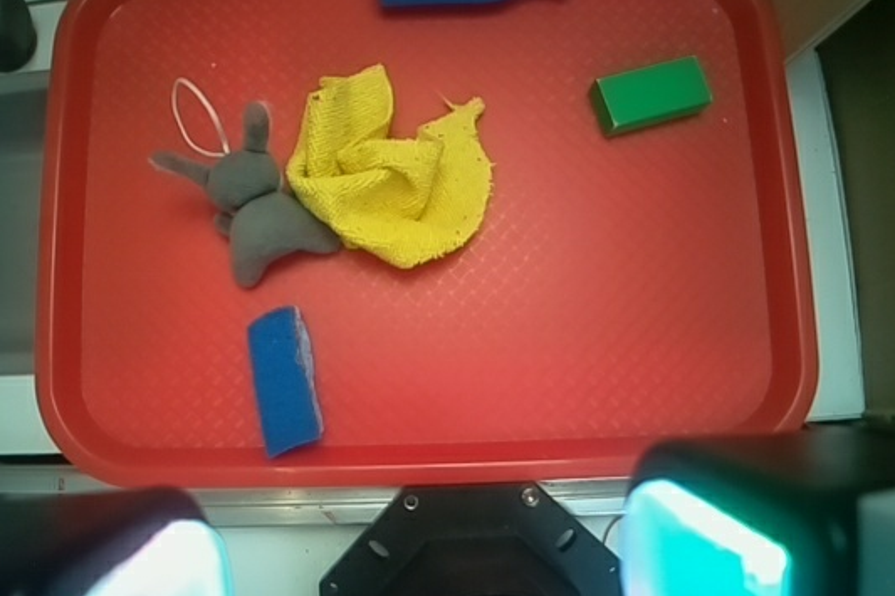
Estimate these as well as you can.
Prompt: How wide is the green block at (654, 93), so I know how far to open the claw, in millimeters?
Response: 33 millimeters

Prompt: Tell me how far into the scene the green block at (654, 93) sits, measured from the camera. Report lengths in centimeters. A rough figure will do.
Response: 31 centimeters

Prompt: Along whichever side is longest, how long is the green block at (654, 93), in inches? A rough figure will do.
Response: 3 inches

